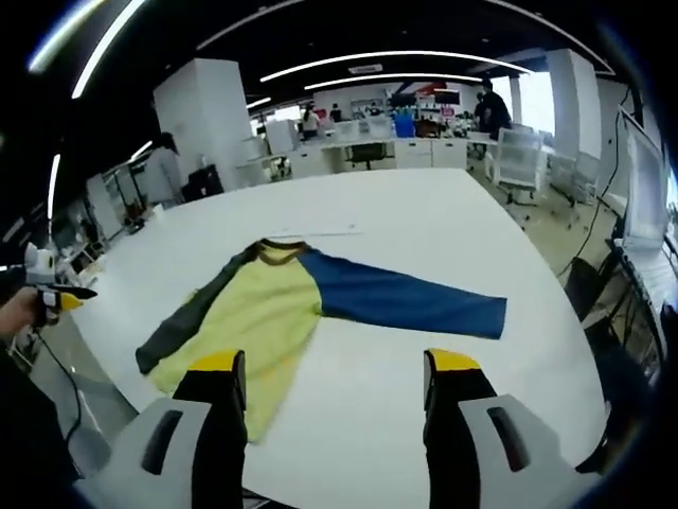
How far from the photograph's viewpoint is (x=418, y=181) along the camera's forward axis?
32.57 inches

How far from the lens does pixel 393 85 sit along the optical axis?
5595 mm

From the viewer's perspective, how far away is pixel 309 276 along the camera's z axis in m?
0.45

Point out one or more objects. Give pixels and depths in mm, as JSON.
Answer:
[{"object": "white pillar", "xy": [207, 117], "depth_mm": 2157}, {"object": "blue sleeve", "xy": [408, 299], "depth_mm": 354}, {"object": "dark grey sleeve", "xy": [180, 318], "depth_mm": 391}]

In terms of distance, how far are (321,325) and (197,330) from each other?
0.813ft

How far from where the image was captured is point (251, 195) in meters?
1.08

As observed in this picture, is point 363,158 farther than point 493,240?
Yes

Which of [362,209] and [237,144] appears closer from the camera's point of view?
[362,209]

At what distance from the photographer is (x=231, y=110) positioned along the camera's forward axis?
8.405 ft

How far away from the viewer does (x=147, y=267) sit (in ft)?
2.20

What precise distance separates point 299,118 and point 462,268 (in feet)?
16.64

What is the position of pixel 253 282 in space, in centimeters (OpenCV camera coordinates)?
(-17.5, 6.0, 46.3)

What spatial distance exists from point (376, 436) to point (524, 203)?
3.07m

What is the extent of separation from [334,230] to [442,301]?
355 mm

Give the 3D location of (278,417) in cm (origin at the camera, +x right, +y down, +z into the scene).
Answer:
(-7.3, 21.0, 22.9)

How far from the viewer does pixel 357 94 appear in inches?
231.45

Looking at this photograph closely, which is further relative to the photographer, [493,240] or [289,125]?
[289,125]

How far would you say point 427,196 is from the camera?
2.289 feet
